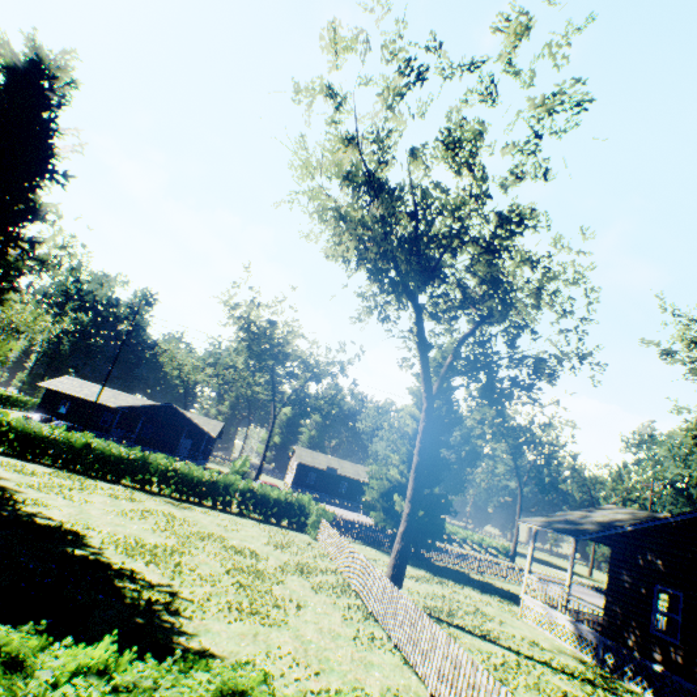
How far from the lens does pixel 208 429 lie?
185 ft

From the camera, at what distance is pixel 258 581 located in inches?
545

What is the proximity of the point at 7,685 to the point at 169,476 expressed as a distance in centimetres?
2553

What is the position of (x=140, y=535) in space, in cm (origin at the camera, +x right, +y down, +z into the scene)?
(-767, 697, 1548)

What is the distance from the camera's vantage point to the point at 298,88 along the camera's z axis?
18.6 metres

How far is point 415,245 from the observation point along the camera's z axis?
62.5 feet

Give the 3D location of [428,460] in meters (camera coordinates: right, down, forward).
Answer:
(5.96, 8.39, 30.24)

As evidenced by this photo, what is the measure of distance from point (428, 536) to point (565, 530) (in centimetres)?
1255

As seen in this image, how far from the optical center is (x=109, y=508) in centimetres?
1851

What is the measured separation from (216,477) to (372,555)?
11.2m

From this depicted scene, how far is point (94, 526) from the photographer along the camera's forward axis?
15.1 m

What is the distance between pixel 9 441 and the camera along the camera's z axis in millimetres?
25476

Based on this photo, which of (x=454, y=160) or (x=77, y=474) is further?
(x=77, y=474)

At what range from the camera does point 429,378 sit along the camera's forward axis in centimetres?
1900

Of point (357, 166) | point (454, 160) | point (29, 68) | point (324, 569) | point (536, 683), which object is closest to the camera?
point (536, 683)

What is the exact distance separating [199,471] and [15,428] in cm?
1060

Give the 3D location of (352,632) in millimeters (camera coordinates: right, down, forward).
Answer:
(126, 8144, 11474)

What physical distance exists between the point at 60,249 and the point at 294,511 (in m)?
40.7

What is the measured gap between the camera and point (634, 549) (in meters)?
15.0

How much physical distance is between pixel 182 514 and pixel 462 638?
48.8 feet

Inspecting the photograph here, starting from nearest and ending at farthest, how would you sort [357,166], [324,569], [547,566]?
[324,569], [357,166], [547,566]

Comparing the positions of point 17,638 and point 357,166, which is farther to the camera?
point 357,166
